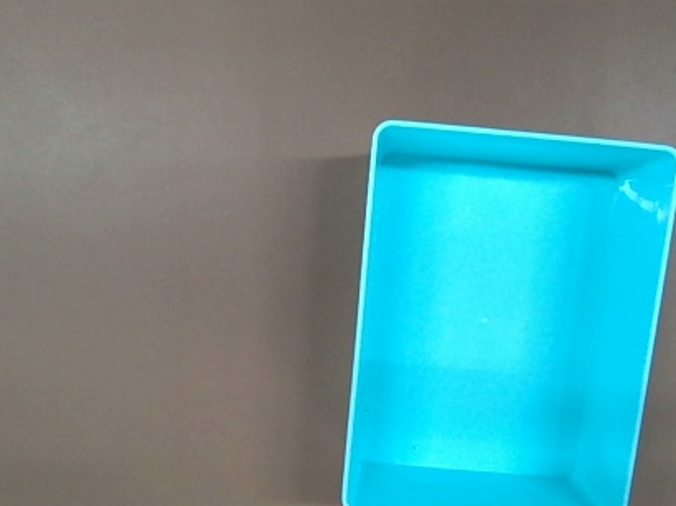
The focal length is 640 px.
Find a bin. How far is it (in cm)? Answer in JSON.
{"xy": [493, 330], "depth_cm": 61.4}
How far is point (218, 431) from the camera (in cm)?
63.0
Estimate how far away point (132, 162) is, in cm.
58.8
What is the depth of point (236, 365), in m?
0.619
